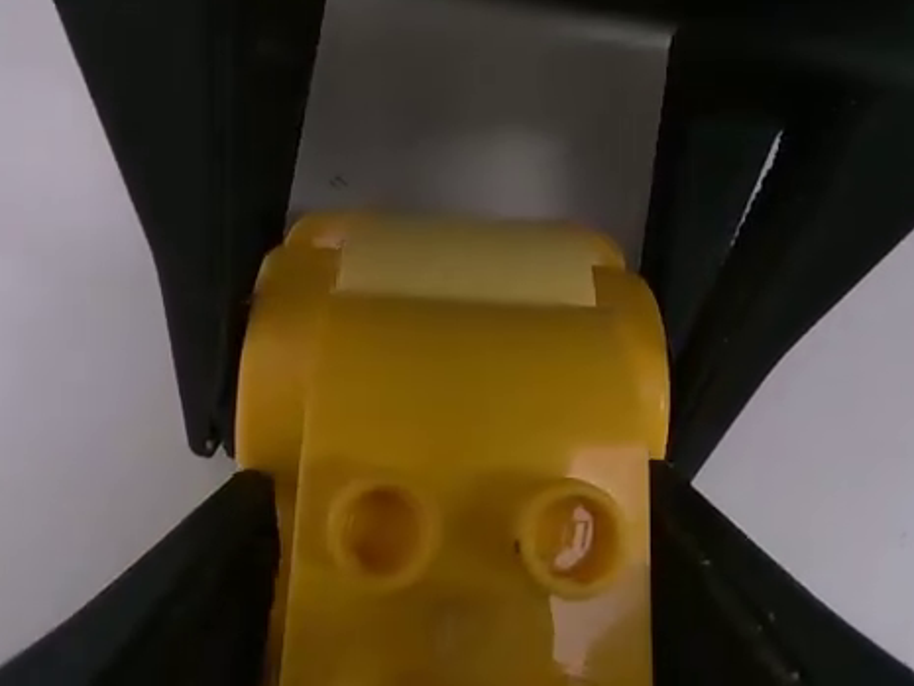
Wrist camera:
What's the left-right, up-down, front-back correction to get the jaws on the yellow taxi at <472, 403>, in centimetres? right 0.2 cm, up 2.2 cm, back 0.6 cm
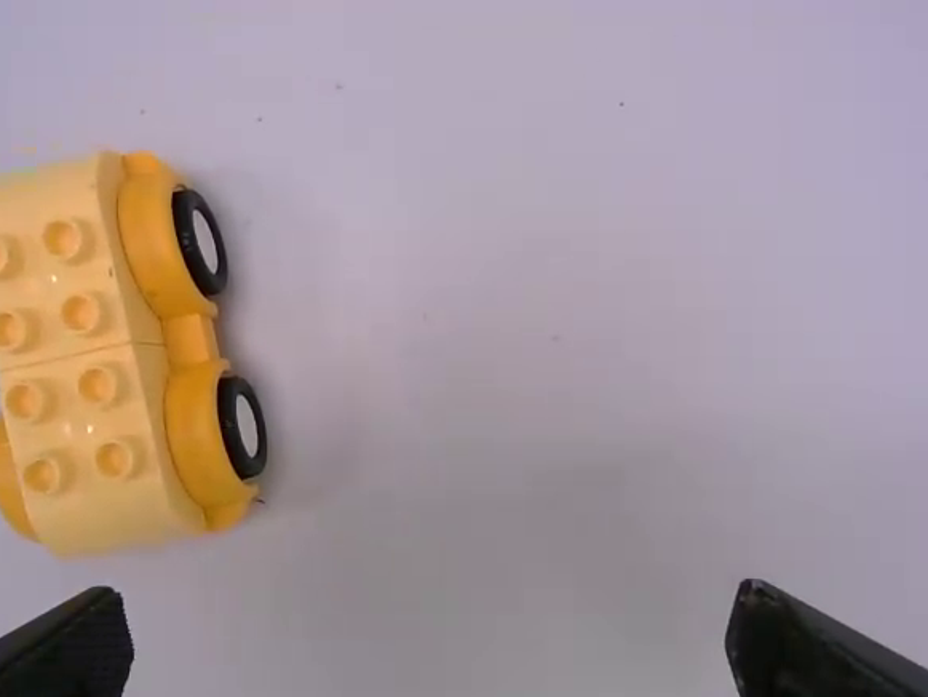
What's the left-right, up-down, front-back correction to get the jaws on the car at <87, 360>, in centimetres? left 7.3 cm, up 2.0 cm, forward 5.3 cm
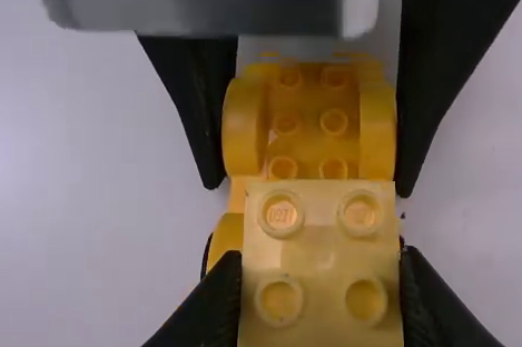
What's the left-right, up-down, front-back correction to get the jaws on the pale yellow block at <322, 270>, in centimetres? right 0.1 cm, up 0.4 cm, back 0.3 cm
